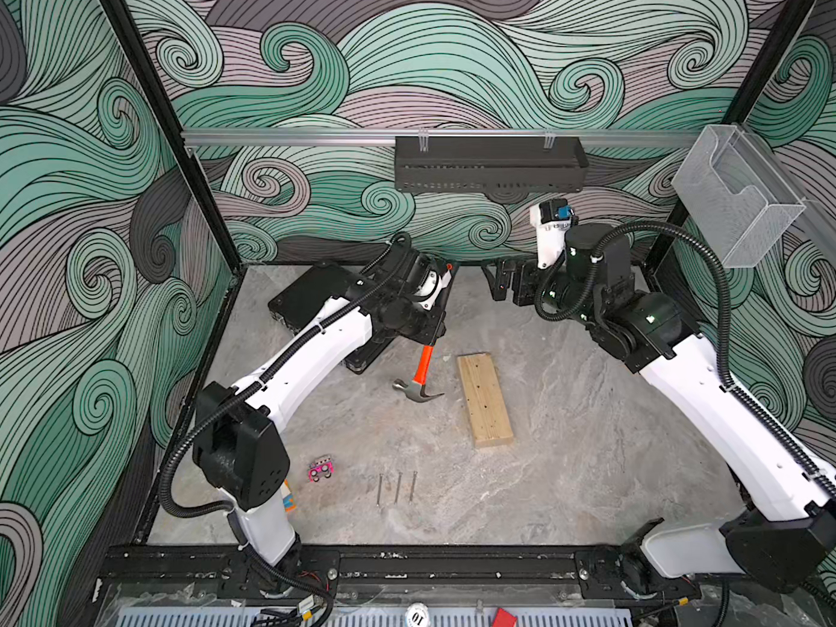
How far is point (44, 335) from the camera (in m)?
0.651
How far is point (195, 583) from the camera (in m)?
0.740
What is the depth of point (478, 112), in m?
0.945
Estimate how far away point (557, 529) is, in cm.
79.8
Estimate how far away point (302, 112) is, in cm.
94.9
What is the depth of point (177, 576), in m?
0.761
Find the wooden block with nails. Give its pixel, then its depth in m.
(490, 422), 0.891 m
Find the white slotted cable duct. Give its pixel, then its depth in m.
(126, 623), 0.711 m
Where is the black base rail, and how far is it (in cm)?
(174, 572), 76.4 cm
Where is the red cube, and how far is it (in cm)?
(505, 623), 69.0 cm
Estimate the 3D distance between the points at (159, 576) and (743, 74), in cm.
145.0
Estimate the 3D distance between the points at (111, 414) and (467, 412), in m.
0.668
